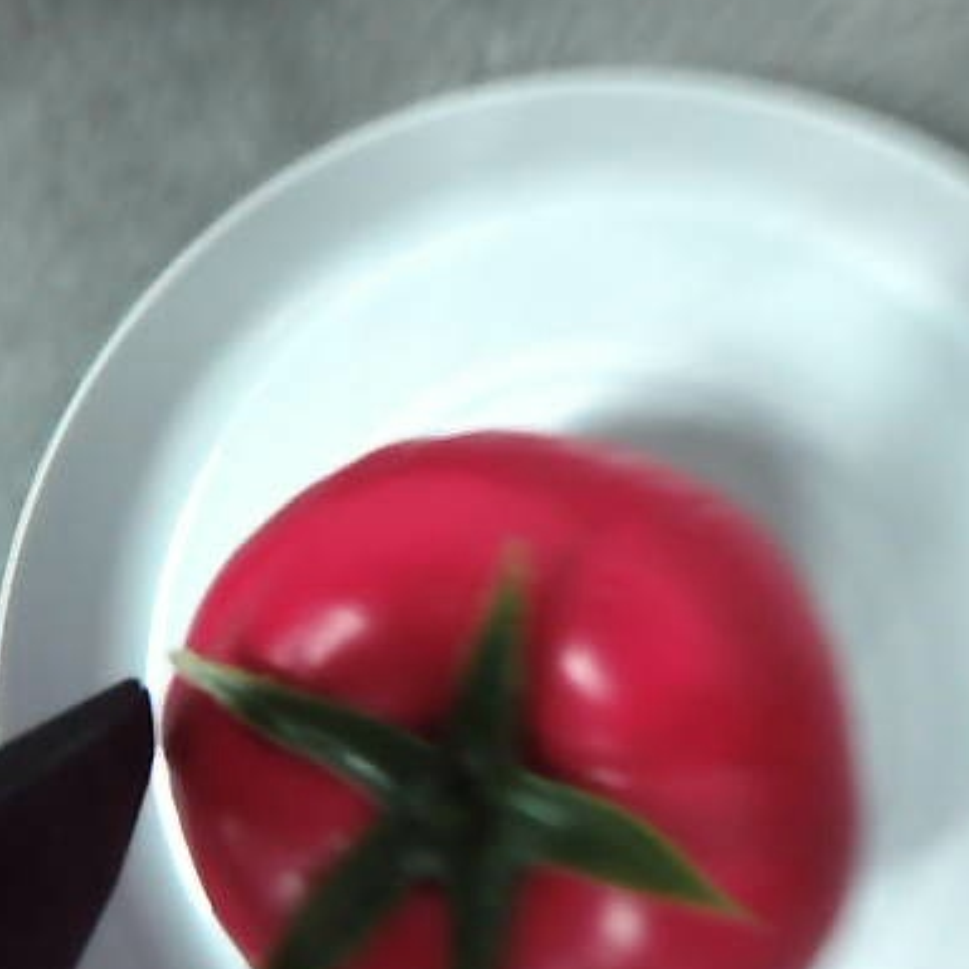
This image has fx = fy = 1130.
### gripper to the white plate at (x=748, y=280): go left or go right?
right

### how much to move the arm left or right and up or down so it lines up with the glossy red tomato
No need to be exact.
right by 1 cm; up by 1 cm

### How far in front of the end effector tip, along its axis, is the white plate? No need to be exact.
6 cm

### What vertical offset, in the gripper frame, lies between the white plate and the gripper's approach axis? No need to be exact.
up by 3 cm

